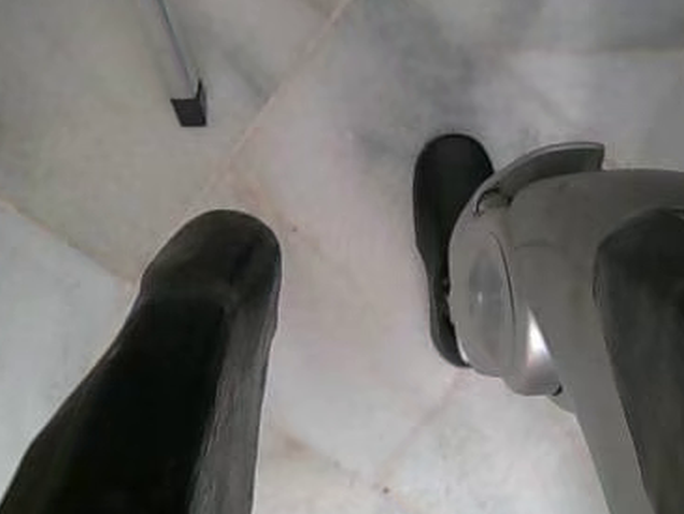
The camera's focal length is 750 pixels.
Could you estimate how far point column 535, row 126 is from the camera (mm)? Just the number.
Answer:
598
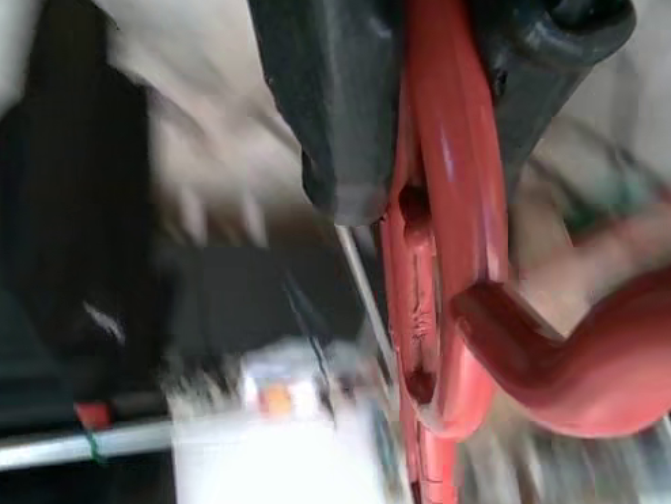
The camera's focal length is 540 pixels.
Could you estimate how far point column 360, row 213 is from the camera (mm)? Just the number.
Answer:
87
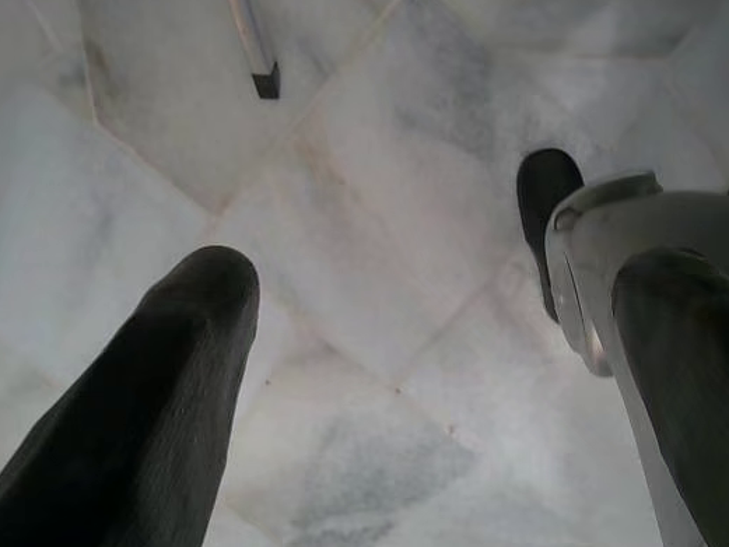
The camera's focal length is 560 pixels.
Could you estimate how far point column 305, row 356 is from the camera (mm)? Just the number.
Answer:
636
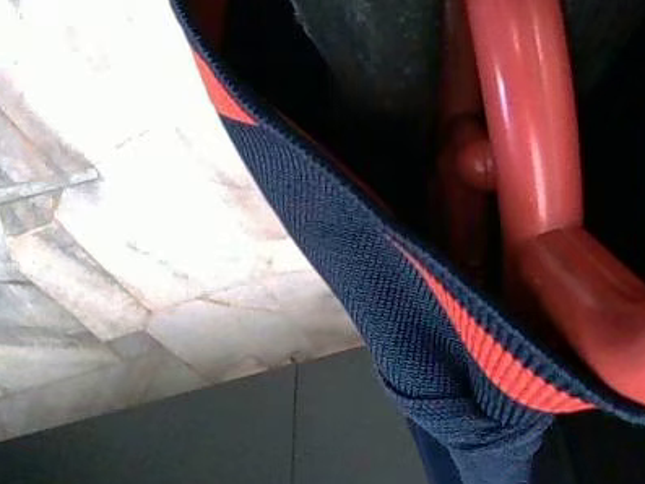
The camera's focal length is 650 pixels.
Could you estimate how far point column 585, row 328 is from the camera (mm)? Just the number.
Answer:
61
